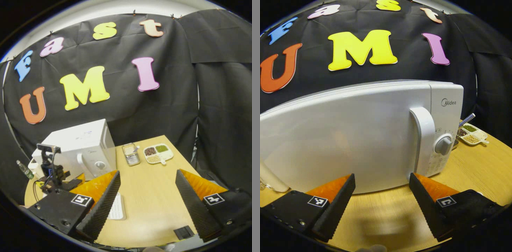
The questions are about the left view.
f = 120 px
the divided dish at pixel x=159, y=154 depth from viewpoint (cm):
62.0
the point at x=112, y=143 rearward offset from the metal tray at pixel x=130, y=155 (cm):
9.5
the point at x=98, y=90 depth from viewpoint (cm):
76.1
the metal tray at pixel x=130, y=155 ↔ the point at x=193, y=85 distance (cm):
79.6
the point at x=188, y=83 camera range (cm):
74.1
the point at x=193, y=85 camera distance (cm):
74.3
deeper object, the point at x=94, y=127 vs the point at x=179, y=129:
point at x=179, y=129
